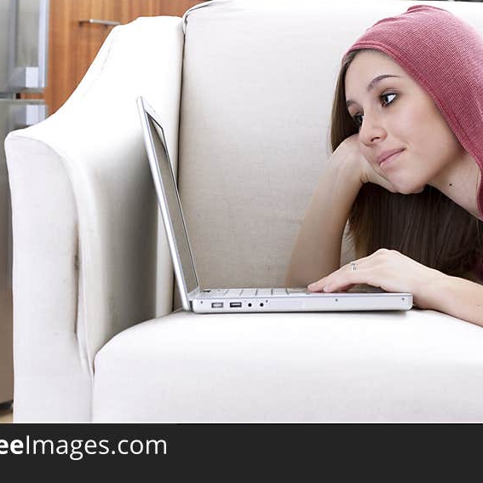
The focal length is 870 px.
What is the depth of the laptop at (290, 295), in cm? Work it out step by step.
Edges: (137, 108), (411, 309)
Actual span ≈ 43.7 cm
Span in pixels = sqrt((411 - 137)^2 + (309 - 108)^2) = 340 px
Distance = focal length * actual span / span in pixels = 870 * 43.7 / 340 = 111.8 cm
